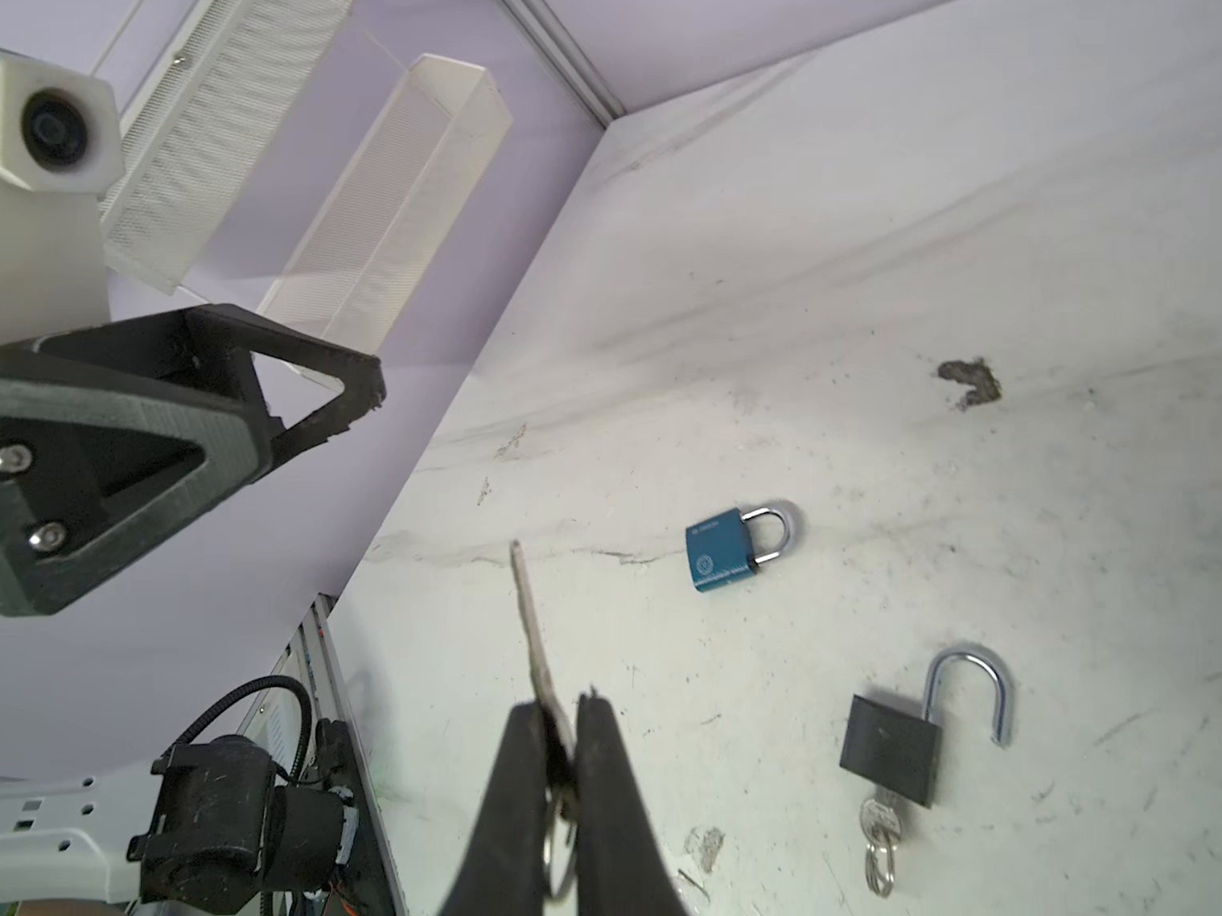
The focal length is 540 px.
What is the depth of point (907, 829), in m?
0.210
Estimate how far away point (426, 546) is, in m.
0.571
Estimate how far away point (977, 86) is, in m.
0.339
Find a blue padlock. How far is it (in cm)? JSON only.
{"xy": [722, 560], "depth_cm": 30.2}
